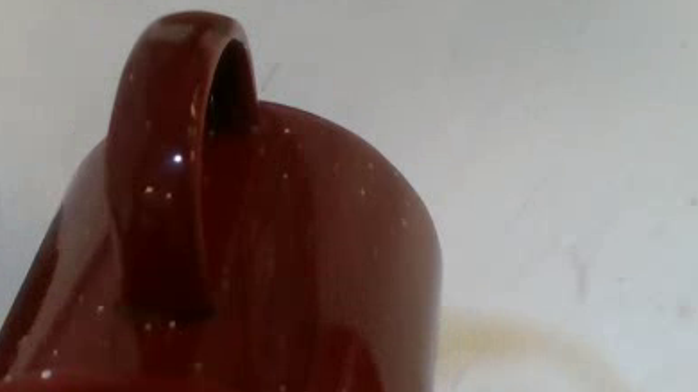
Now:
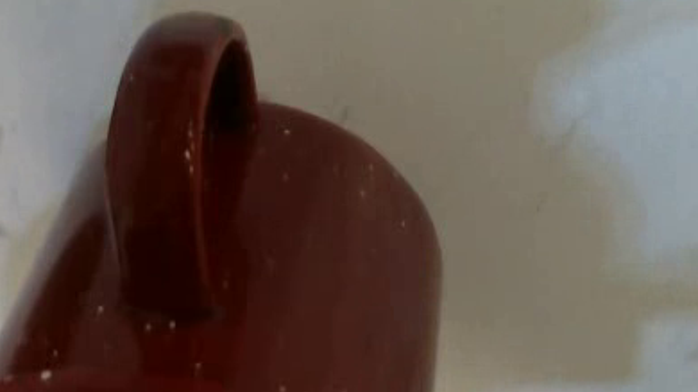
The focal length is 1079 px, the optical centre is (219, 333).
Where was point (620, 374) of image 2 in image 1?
out of view
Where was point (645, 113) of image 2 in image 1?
[514, 357]
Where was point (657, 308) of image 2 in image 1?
out of view
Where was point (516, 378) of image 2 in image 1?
out of view
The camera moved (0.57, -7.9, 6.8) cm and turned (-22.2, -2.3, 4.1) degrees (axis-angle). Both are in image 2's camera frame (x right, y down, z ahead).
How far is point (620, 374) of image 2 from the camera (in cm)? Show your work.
Same point in image 1: out of view, so can't triangulate
Depth by eye ≈ 27.4 cm
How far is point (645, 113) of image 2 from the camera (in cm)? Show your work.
Same point in image 1: (514, 357)
Lens distortion: small
Without the rotation = (514, 357) rotated by (22.2, 2.3, -4.1) degrees = (571, -108)
Disparity in y = -108 - 113 = -221 px
Pixels from centre = -108 - 333 = -441 px
Depth = (focal length * move down - pixels from centre * move ahead) / disparity = (1079 * (-7.9) - (-441) * 6.8) / (-221) = (-8524.1 - (-2998.8)) / (-221) = -5525.3 / (-221) = 25.0 cm
